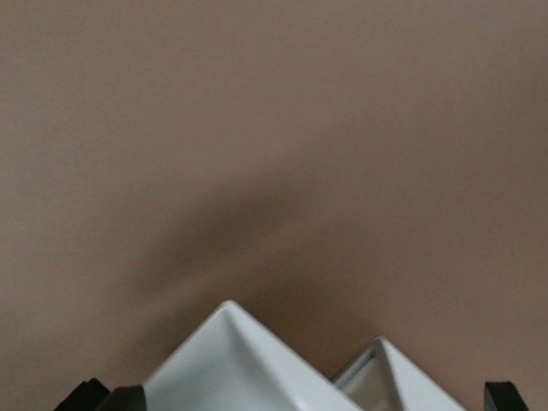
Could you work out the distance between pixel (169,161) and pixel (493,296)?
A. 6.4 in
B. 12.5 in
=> B.
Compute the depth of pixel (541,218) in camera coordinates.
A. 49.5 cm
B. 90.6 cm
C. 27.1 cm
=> A.
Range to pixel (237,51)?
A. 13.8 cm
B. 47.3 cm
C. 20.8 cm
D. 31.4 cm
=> B.
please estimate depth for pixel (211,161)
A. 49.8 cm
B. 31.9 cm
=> A.
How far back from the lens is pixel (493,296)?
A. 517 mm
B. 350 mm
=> A.
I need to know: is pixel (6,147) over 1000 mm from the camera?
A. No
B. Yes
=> A.
